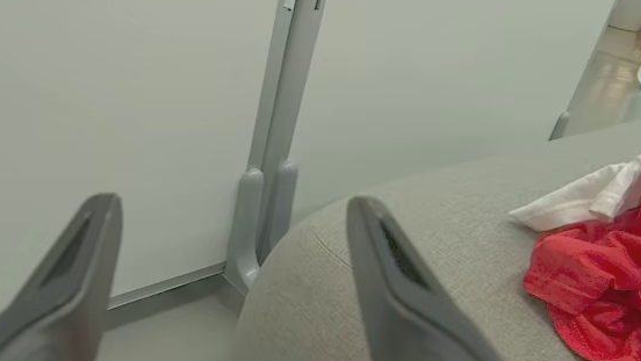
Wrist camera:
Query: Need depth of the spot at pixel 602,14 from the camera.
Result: 140.7cm
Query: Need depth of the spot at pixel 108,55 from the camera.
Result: 56.4cm
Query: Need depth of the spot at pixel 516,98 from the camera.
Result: 129.4cm
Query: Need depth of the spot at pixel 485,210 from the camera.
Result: 56.4cm
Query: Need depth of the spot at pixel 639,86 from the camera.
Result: 344.6cm
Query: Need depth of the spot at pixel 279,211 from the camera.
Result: 87.9cm
